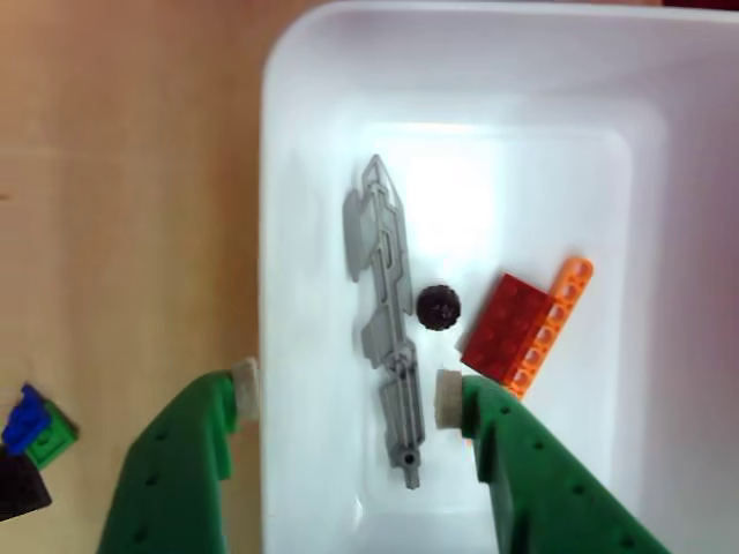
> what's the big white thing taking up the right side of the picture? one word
bin
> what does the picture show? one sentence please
a green two-fingered gripper is over the edge of a white bin holding a few toy building pieces, with a few more pieces on the wooden surface to the left.
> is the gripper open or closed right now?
it's open.
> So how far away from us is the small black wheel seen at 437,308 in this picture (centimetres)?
19.2 cm.
